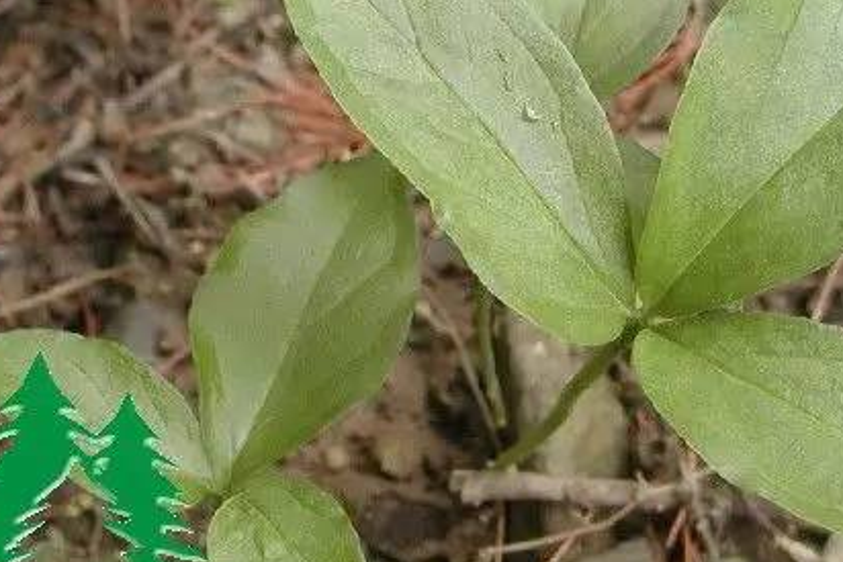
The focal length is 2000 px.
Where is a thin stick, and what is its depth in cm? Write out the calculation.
Pixel: (567, 489)
Endpoints: (449, 483), (690, 497)
Apparent size = √((690 - 449)² + (497 - 483)²) = 241 px
True size ≈ 4.4 cm
Depth = focal length × true size / apparent size = 2000 × 4.4 / 241 = 36.5 cm
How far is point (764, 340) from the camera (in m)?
0.286
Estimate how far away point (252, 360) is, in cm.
30.7
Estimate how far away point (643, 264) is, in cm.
29.1
